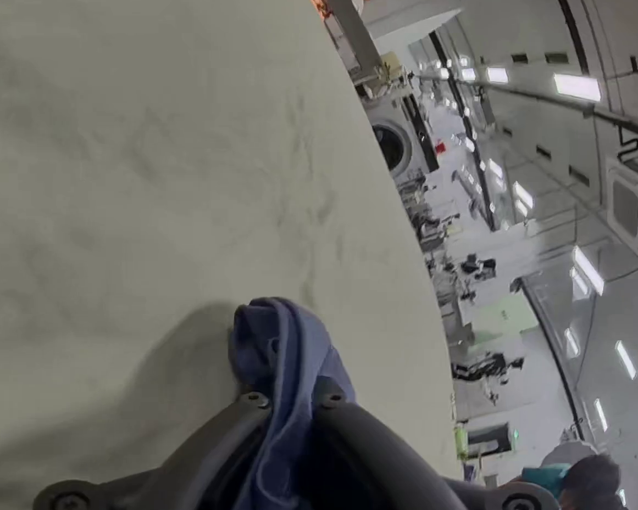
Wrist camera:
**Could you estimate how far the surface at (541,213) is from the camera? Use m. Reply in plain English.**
In camera coordinates, the surface at (541,213) has a depth of 6.77 metres.

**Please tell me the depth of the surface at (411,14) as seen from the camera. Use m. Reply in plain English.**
The picture puts the surface at (411,14) at a depth of 5.04 metres.

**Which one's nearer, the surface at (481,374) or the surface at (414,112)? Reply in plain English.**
Of the two, the surface at (481,374) and the surface at (414,112), the one nearest the camera is the surface at (414,112).

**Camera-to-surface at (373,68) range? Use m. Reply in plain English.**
Measured from the camera, the surface at (373,68) is 1.81 metres away.

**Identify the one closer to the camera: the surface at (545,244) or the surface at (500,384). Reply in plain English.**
Comparing the surface at (545,244) and the surface at (500,384), the smaller distance from the camera belongs to the surface at (500,384).

